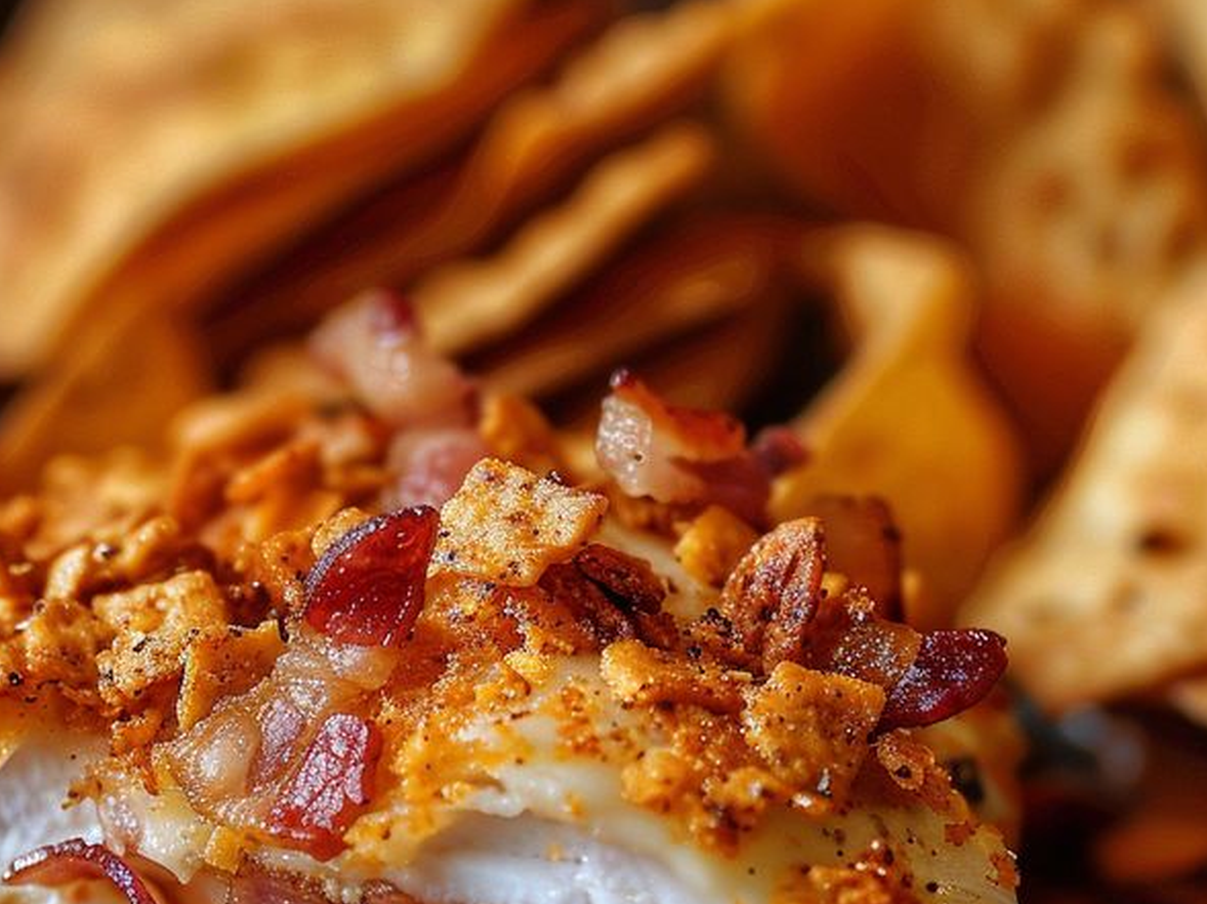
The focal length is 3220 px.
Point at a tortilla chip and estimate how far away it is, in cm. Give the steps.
Location: (492, 171)
Opposite edges: (214, 351), (738, 11)
Apparent span = sqrt((738 - 214)^2 + (351 - 11)^2) = 625 px
Actual span ≈ 5.3 cm
Depth = focal length * actual span / apparent span = 3220 * 5.3 / 625 = 27.3 cm
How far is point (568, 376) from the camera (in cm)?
25.8
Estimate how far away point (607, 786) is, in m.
0.18
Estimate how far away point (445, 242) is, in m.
0.28
